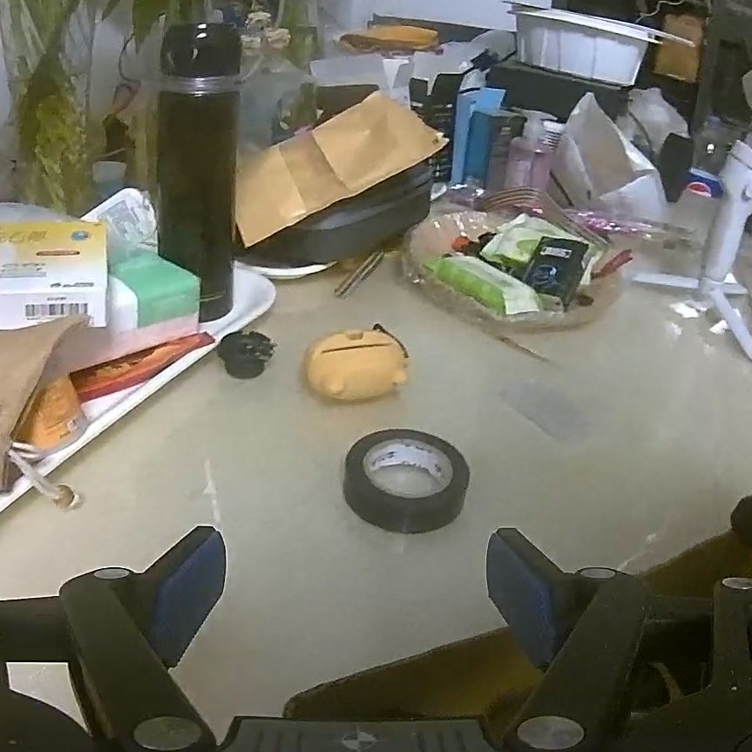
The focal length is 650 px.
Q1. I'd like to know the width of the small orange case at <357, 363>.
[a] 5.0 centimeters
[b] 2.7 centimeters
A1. a

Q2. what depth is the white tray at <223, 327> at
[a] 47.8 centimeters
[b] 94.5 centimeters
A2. a

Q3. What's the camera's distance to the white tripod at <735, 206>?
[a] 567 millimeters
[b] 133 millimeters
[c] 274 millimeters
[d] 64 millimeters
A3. a

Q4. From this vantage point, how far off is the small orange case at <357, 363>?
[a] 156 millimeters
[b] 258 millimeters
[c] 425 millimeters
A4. c

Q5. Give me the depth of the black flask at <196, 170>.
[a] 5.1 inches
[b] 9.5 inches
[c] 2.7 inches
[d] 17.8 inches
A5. d

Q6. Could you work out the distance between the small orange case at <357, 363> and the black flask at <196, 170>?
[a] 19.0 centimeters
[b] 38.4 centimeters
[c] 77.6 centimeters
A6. a

